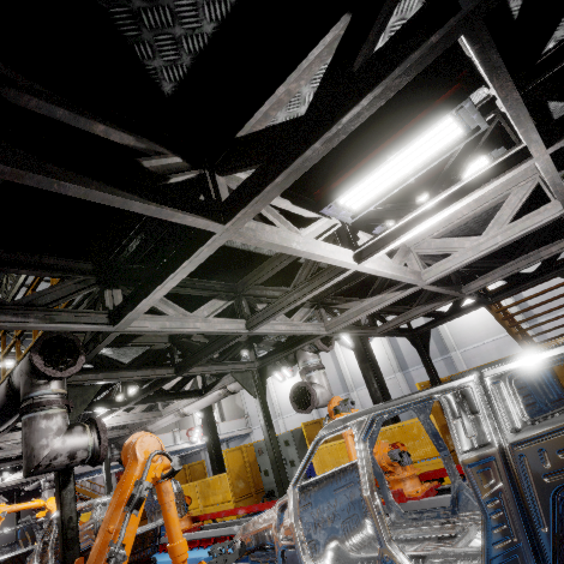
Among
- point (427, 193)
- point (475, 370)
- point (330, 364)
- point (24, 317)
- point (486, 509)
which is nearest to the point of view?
point (486, 509)

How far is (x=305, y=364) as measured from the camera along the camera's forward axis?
757cm

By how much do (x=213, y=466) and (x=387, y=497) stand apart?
1235cm

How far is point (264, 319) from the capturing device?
214 inches

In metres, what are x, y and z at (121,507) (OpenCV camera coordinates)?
(-1.38, 1.93, 3.20)

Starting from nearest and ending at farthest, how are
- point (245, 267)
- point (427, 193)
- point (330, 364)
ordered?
point (427, 193), point (245, 267), point (330, 364)

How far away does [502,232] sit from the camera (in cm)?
541

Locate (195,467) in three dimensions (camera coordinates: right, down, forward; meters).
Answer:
(-3.96, 8.39, 17.03)

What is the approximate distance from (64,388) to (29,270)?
1.71 meters

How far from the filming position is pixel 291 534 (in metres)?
3.77

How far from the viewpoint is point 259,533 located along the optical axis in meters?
4.30

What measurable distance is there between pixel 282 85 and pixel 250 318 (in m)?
3.51

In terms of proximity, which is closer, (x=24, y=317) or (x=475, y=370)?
(x=24, y=317)

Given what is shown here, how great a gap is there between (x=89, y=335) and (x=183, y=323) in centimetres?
114

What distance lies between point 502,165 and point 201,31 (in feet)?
9.43

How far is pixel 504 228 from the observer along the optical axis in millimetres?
5379

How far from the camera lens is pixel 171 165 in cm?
293

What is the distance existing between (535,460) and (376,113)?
297cm

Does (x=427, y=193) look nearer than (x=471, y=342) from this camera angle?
Yes

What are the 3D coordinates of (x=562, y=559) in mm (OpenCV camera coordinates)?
(1980, 1971, 2757)

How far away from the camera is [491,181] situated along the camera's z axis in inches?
145

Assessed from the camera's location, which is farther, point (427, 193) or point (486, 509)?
point (427, 193)

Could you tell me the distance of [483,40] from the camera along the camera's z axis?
84.0 inches
